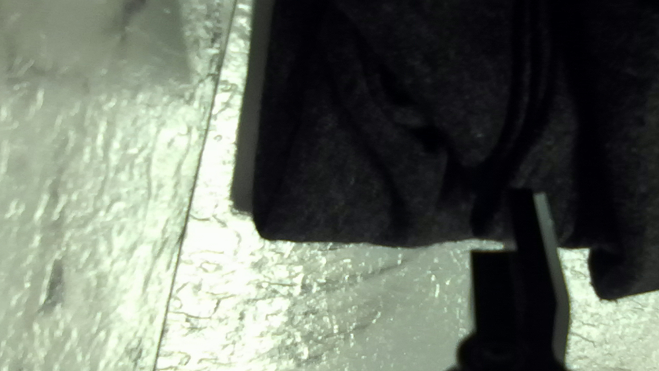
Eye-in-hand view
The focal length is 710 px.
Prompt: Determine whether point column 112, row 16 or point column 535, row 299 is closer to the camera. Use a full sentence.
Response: Comparing point column 112, row 16 with point column 535, row 299, the nearer to the camera is point column 535, row 299.

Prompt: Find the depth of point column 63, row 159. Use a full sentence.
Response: The camera sees point column 63, row 159 at a depth of 0.180 meters.

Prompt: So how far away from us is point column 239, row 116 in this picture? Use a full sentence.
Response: Point column 239, row 116 lies at roughly 0.198 meters from the camera.

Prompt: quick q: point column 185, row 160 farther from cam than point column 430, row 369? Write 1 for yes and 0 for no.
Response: 0

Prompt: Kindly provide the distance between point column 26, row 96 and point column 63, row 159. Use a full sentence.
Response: The actual distance between point column 26, row 96 and point column 63, row 159 is close to 0.016 meters.

